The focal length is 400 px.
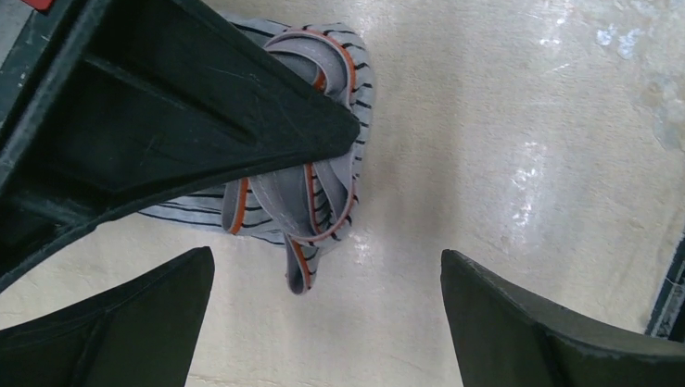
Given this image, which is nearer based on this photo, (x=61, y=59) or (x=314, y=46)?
(x=61, y=59)

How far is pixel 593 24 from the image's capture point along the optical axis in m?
0.133

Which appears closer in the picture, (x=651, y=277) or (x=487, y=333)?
(x=487, y=333)

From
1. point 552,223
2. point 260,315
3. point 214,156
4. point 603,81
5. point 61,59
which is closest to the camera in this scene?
point 61,59

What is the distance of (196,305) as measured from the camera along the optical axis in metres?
0.131

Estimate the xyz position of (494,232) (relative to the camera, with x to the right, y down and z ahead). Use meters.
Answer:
(0.062, 0.016, 0.163)

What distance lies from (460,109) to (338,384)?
14.7cm

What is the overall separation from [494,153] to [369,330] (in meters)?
0.099

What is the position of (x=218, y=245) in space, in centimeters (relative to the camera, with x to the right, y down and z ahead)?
(-5.7, 2.4, 18.5)

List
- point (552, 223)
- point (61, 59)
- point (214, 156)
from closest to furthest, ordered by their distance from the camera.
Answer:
1. point (61, 59)
2. point (214, 156)
3. point (552, 223)

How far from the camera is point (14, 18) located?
7.6cm

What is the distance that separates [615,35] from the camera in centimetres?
13.3

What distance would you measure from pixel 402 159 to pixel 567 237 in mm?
74

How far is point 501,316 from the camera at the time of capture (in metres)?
0.090

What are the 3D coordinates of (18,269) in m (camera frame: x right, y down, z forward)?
(-0.079, 0.019, 0.097)

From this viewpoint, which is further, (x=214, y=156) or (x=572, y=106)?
(x=572, y=106)

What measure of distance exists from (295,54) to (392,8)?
0.043 m

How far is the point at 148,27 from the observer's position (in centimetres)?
9.4

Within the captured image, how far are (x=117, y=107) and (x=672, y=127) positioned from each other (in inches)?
7.04

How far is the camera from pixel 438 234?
0.167 metres

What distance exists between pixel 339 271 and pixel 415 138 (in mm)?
69

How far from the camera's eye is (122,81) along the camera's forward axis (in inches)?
3.72

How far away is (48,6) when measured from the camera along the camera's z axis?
7.7 cm
